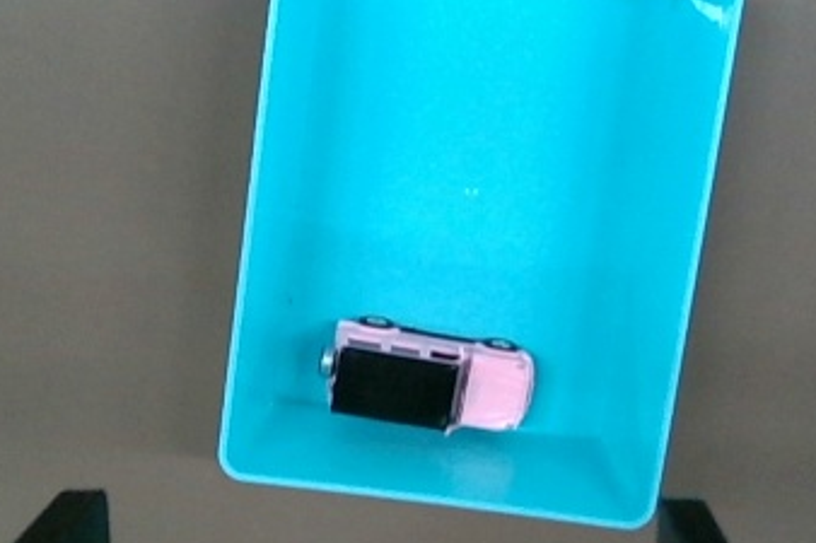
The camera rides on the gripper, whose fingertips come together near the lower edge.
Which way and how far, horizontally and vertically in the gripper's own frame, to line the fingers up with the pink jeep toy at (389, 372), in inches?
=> Left 0.9 in, down 3.9 in
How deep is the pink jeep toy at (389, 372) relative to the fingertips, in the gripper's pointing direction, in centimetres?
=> 37.6 cm
